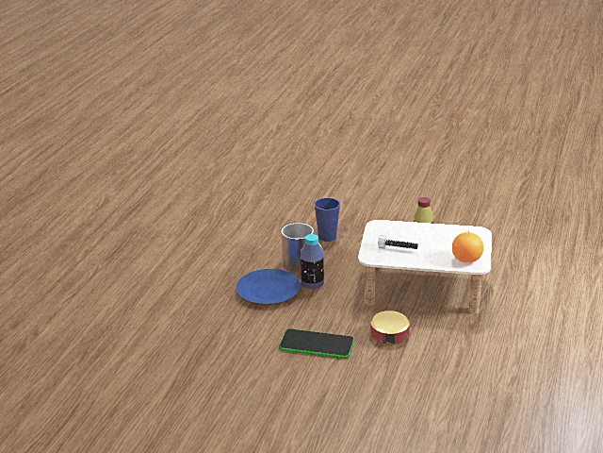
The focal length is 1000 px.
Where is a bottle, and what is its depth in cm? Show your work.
Position in the image: (312, 263)
Edge pixels: (312, 234), (312, 288)
Span in the image = 288 - 234 = 54 px
True span ≈ 13.2 cm
Depth = focal length · true span / span in the image = 1000 · 13.2 / 54 = 244.4 cm
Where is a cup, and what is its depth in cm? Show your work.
Position in the image: (327, 218)
Edge pixels: (326, 197), (326, 241)
Span in the image = 241 - 197 = 44 px
True span ≈ 11.1 cm
Depth = focal length · true span / span in the image = 1000 · 11.1 / 44 = 252.3 cm
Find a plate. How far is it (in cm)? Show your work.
Position in the image: (268, 286)
Edge pixels: (236, 286), (300, 286)
Span in the image = 300 - 236 = 64 px
True span ≈ 14.9 cm
Depth = focal length · true span / span in the image = 1000 · 14.9 / 64 = 232.8 cm
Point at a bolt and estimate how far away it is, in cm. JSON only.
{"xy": [396, 243], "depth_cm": 227.2}
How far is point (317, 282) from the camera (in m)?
2.356
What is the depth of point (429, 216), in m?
2.451
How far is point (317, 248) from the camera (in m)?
2.323
